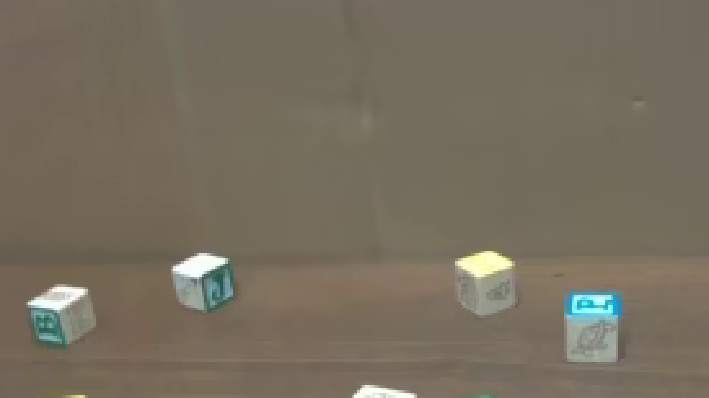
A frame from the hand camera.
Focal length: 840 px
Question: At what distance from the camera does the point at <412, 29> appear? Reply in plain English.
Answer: From the lens, the point at <412, 29> is about 0.597 m away.

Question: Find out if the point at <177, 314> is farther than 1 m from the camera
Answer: No

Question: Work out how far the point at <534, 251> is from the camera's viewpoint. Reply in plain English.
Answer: The point at <534, 251> lies at roughly 0.627 m from the camera.

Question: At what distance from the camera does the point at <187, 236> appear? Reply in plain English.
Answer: The z-distance from the camera to the point at <187, 236> is 0.702 m.

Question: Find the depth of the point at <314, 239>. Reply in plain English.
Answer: The estimated depth of the point at <314, 239> from the camera is 0.671 m.

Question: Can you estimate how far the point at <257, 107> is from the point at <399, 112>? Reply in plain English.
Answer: The real-world distance between the point at <399, 112> and the point at <257, 107> is approximately 0.109 m.

